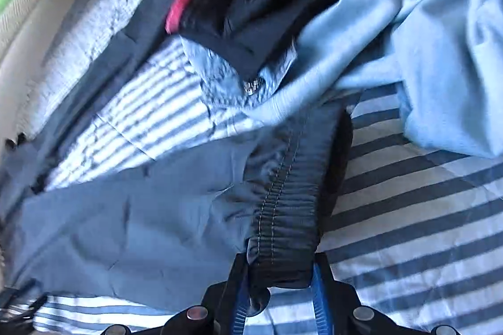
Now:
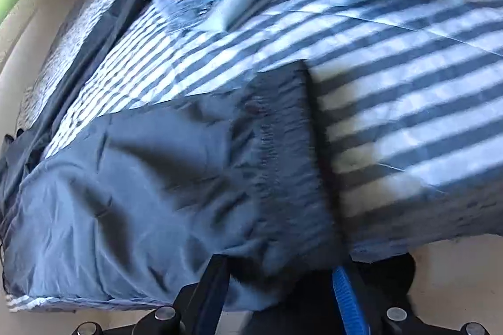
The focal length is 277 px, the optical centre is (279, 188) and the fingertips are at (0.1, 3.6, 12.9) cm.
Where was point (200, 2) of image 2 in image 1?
[245, 74]
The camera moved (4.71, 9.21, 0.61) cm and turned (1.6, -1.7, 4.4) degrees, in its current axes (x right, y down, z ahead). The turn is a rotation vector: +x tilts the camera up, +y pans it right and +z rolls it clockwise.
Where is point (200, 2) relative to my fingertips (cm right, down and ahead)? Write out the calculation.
Match in image 1: (245, 74)
Lens distortion: too large to triangulate
Estimated depth ≈ 22.4 cm
Right of the camera ≈ -7.9 cm
Down from the camera ≈ -18.6 cm
Offset = (right, down, depth) - fingertips = (-7.9, -18.6, 22.4) - (0.1, 3.6, 12.9) = (-8.0, -22.2, 9.5) cm
Between the fingers? no
